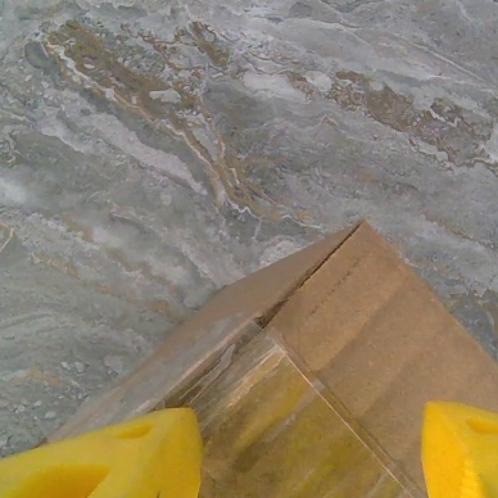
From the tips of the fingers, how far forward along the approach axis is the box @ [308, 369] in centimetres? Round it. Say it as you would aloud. one centimetre
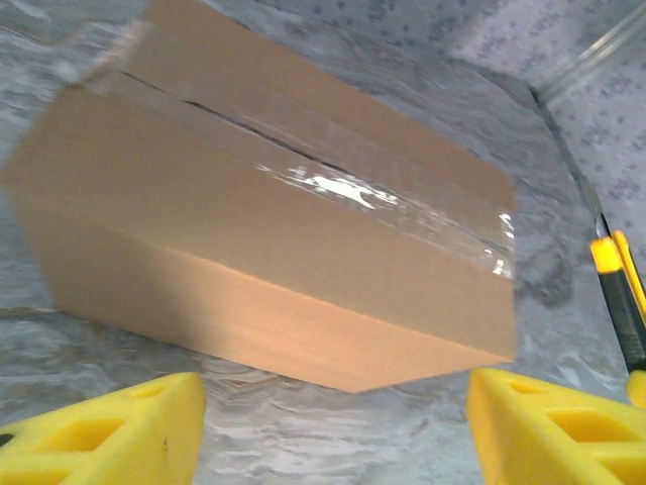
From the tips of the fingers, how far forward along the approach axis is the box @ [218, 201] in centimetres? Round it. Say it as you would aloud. eight centimetres
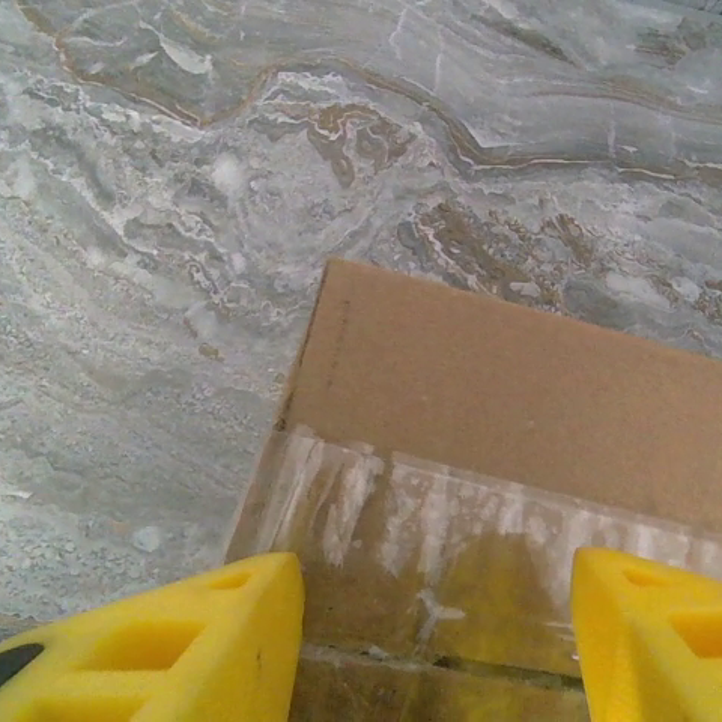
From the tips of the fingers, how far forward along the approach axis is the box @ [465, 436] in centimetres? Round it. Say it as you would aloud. two centimetres
